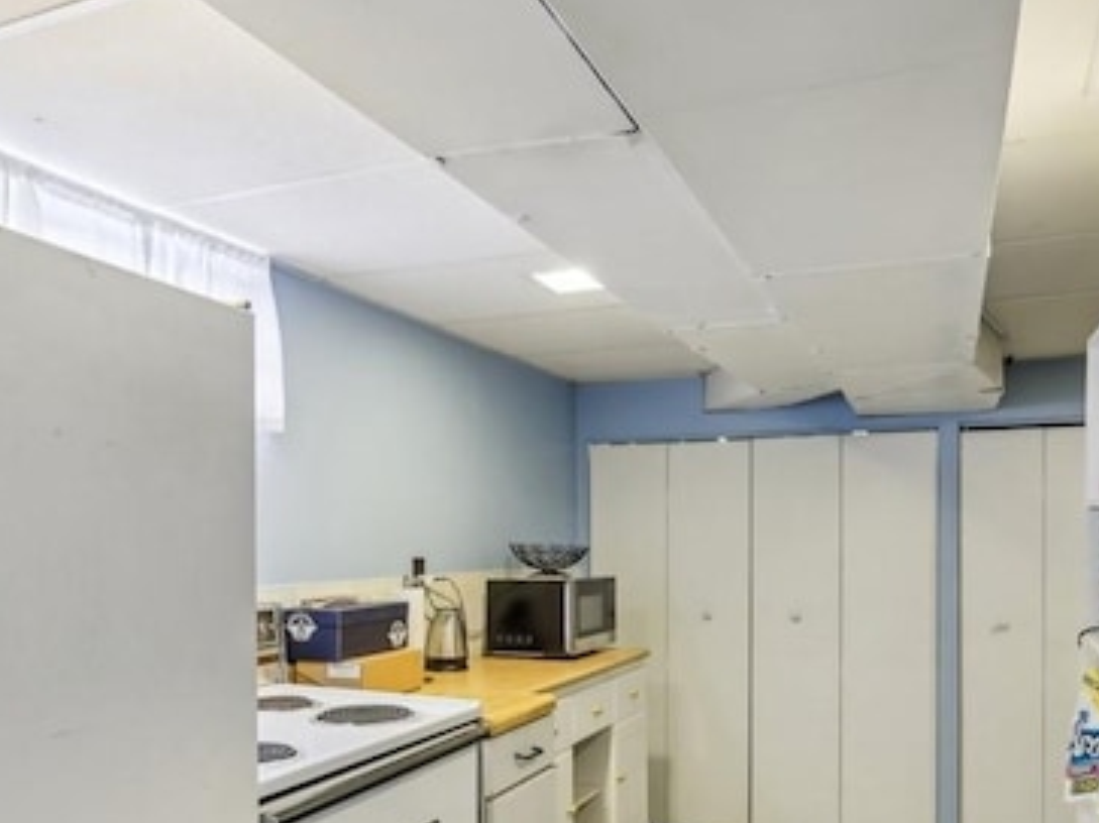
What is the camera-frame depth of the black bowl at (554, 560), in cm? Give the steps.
Edge pixels: (509, 551), (590, 551)
Actual size parallel to the image plane ~ 34.2 cm
Size in pixels = 590 - 509 = 81 px
Focal length ~ 890 px
Distance = focal length * actual size / size in pixels = 890 * 34.2 / 81 = 375.8 cm
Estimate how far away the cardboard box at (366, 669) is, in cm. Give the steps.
Edge pixels: (293, 679), (424, 662)
Actual size parallel to the image plane ~ 37.5 cm
Size in pixels = sqrt((424 - 293)**2 + (679 - 662)**2) = 132 px
Distance = focal length * actual size / size in pixels = 890 * 37.5 / 132 = 252.8 cm
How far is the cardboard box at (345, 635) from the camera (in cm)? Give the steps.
Edge pixels: (283, 634), (409, 627)
Actual size parallel to the image plane ~ 35.7 cm
Size in pixels = sqrt((409 - 283)**2 + (634 - 627)**2) = 126 px
Distance = focal length * actual size / size in pixels = 890 * 35.7 / 126 = 252.2 cm
